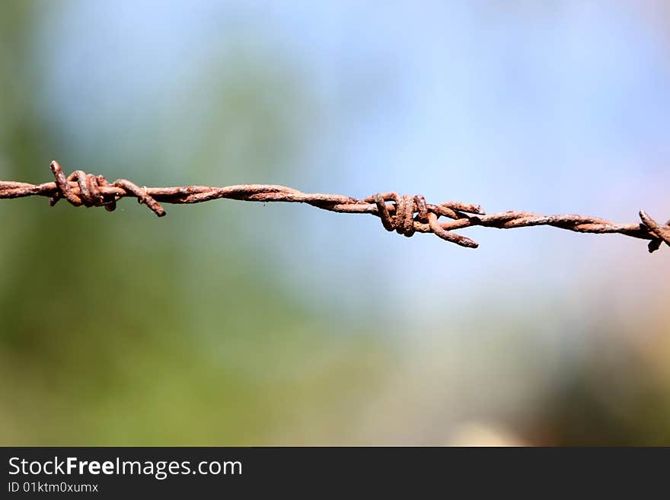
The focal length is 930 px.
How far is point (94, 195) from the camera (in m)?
0.288
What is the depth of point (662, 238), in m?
0.287
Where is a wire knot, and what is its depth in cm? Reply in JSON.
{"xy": [97, 190], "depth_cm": 28.9}
